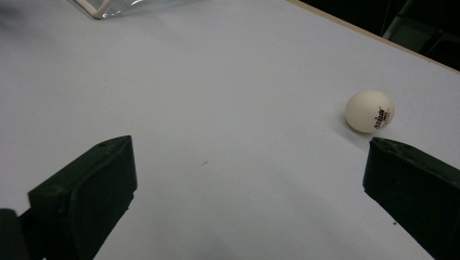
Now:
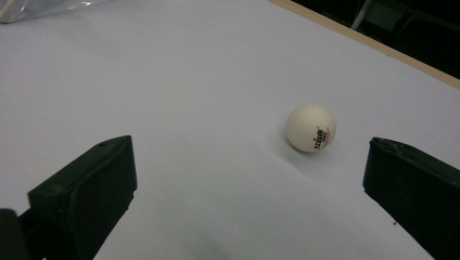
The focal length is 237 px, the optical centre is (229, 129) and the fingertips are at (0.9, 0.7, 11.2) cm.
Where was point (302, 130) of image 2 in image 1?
[364, 110]
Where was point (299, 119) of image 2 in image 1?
[360, 102]
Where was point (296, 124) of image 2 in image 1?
[357, 106]
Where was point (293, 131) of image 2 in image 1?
[353, 113]
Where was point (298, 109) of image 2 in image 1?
[358, 94]
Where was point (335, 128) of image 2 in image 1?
[394, 109]
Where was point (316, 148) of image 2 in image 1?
[376, 128]
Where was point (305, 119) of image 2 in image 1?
[365, 102]
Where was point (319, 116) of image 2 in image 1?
[379, 99]
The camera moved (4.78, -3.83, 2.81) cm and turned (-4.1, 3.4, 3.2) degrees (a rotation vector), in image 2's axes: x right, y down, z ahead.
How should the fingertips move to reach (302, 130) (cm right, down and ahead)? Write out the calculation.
Match in image 1: (364, 110)
Lens distortion: small
Corrected for the turn = (364, 110) rotated by (4.1, -3.4, -3.2) degrees = (345, 87)
Shift in x = 345 - 302 = 43 px
Pixels from centre = 345 - 229 = 116 px
Depth = (focal length * move right - pixels from centre * move ahead) / shift = (237 * 4.78 - 116 * 2.81) / 43 = (1132.86 - 325.96) / 43 = 806.9 / 43 = 18.8 cm
Right of the camera = (x - centre x) * depth / focal length = (302 - 229) * 18.8 / 237 = 5.8 cm
Down from the camera = (y - centre y) * depth / focal length = (130 - 129) * 18.8 / 237 = 0.1 cm
From the fingertips = (right, down, depth) - fingertips = (5.8, 0.1, 18.8) - (0.9, 0.7, 11.2) = (4.9, -0.6, 7.6) cm
Between the fingers? no
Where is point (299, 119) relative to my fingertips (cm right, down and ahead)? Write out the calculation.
Match in image 1: (360, 102)
Lens distortion: small
Corrected for the turn = (360, 102) rotated by (4.1, -3.4, -3.2) degrees = (341, 79)
Shift in x = 341 - 299 = 42 px
Pixels from centre = 341 - 229 = 112 px
Depth = (focal length * move right - pixels from centre * move ahead) / shift = (237 * 4.78 - 112 * 2.81) / 42 = (1132.86 - 314.72) / 42 = 818.14 / 42 = 19.5 cm
Right of the camera = (x - centre x) * depth / focal length = (299 - 229) * 19.5 / 237 = 5.8 cm
Down from the camera = (y - centre y) * depth / focal length = (119 - 129) * 19.5 / 237 = -0.8 cm
From the fingertips = (right, down, depth) - fingertips = (5.8, -0.8, 19.5) - (0.9, 0.7, 11.2) = (4.9, -1.5, 8.3) cm
Between the fingers? no
